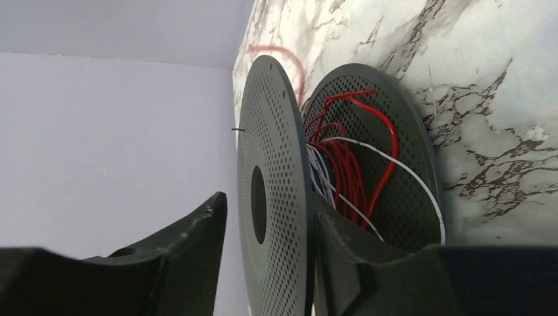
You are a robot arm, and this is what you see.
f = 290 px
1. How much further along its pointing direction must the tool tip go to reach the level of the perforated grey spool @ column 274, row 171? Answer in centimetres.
1.9 centimetres
